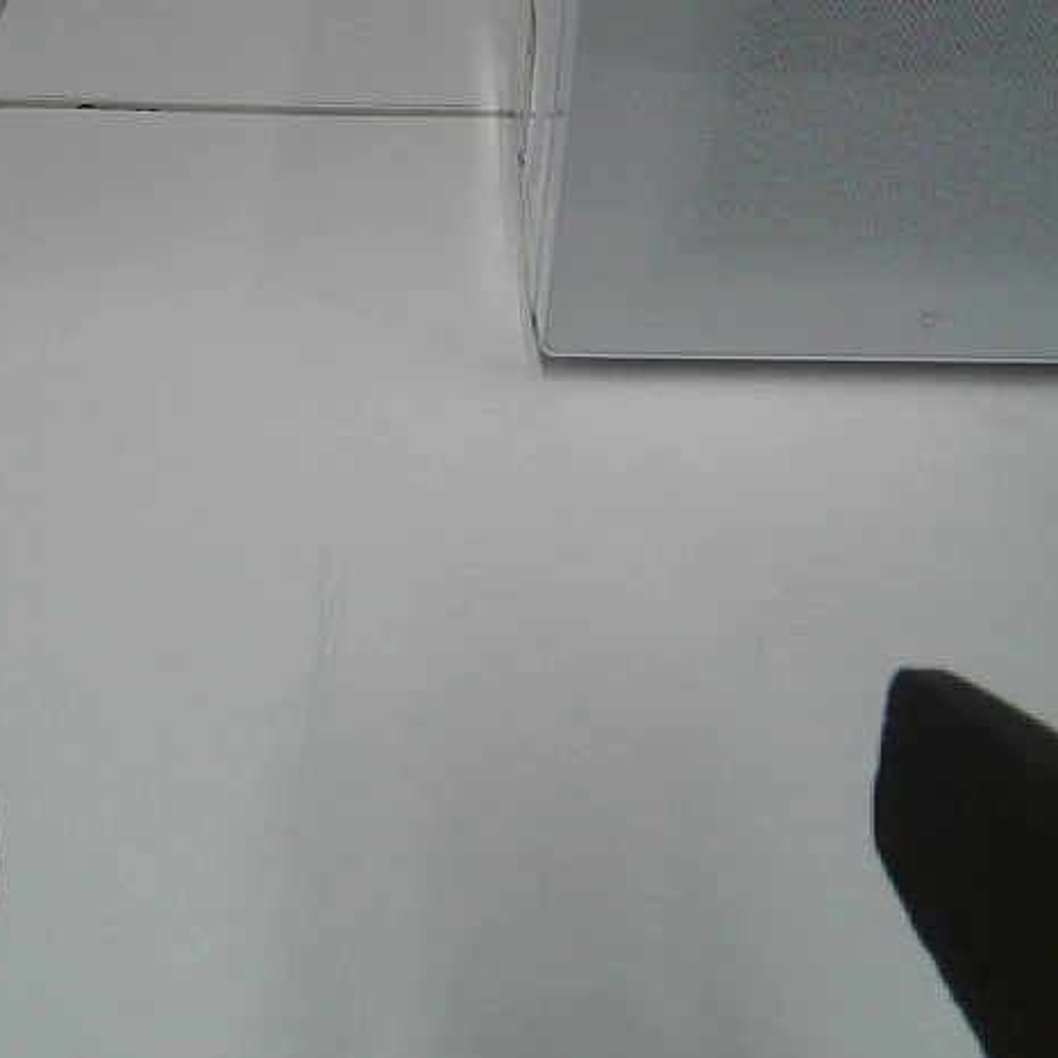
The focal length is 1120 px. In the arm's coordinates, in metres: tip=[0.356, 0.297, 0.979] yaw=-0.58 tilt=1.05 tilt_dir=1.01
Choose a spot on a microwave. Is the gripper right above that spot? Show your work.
Microwave: at (852, 182)
Spot straight below the gripper: below the image
Gap right in the image ≈ 0.171 m
Gap up in the image ≈ 0.347 m
Image right, in the arm's axes = (cos(yaw), sin(yaw)) = (cos(-0.58), sin(-0.58)) = (0.836, -0.548)
Image up, in the arm's axes = (-sin(yaw), cos(yaw)) = (0.548, 0.836)
Move = gap right × image right + gap up × image up = 0.171 × (0.836, -0.548) + 0.347 × (0.548, 0.836) = (0.333, 0.196) m
Goal = tip + move = (0.356, 0.297) + (0.333, 0.196) = (0.689, 0.493) m
Distance to move = √(0.333² + 0.196²) = 0.386 m
Lined up (within 0.02 m)? 0.386 ≥ 0.02, so no
